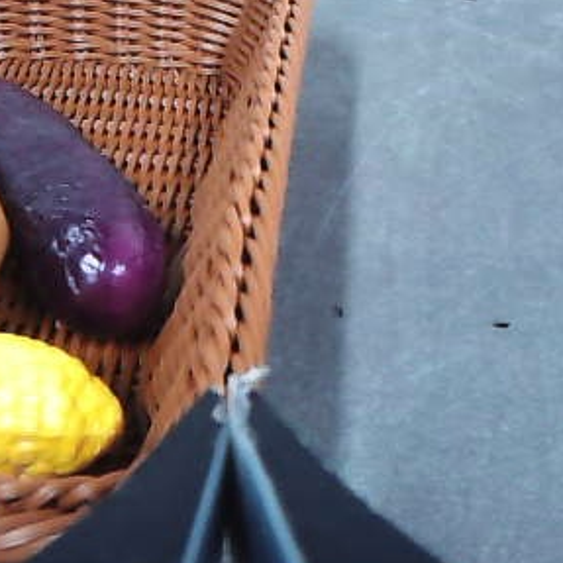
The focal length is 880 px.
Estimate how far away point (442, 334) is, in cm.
28.6
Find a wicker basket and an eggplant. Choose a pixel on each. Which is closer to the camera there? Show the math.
Wicker basket: pixel (161, 34), depth ≈ 38.3 cm
Eggplant: pixel (89, 240), depth ≈ 24.5 cm
Comparison: 24.5 < 38.3
Closer: eggplant
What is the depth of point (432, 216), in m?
0.330
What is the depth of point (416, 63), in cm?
41.4
